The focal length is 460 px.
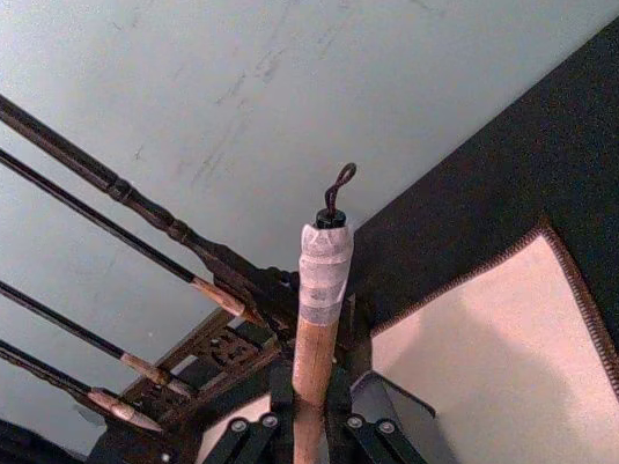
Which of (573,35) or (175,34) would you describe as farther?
(175,34)

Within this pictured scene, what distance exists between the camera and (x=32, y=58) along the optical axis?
403 millimetres

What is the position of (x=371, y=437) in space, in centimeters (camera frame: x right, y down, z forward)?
(1.8, 5.8, 12.8)

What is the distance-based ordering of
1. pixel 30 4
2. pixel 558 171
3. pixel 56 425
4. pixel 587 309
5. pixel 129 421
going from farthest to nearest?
pixel 56 425 > pixel 129 421 > pixel 30 4 > pixel 558 171 > pixel 587 309

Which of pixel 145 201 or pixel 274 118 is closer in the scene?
pixel 145 201

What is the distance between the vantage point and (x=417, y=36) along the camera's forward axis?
0.357 meters

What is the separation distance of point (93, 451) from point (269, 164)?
2.465 ft

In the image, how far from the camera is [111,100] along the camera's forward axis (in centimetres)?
42.1

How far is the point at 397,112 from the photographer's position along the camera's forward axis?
398 mm

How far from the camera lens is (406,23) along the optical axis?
1.157 feet

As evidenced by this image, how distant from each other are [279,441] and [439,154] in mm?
338

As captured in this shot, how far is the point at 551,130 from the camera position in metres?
0.316

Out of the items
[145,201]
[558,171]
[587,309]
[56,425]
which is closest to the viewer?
[587,309]

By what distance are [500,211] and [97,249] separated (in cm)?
46.3

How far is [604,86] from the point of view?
29.7 cm

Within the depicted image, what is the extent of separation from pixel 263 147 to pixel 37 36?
22.1 cm

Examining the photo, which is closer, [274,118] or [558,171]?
[558,171]

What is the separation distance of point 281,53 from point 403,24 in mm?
99

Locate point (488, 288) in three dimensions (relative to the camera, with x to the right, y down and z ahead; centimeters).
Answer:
(10.5, 3.3, 27.2)

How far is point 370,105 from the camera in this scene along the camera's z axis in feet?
1.303

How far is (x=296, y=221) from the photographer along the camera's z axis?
1.600 feet

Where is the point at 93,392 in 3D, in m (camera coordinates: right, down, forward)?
(-0.196, 0.146, 0.400)

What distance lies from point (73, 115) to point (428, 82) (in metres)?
0.335
